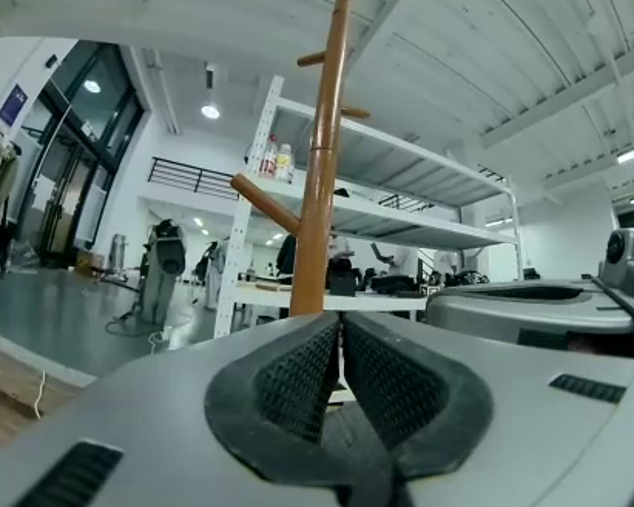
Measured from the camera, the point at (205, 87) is 413cm away.
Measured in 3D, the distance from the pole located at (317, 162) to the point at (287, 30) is 198cm.
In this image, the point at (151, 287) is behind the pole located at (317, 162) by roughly 231cm.
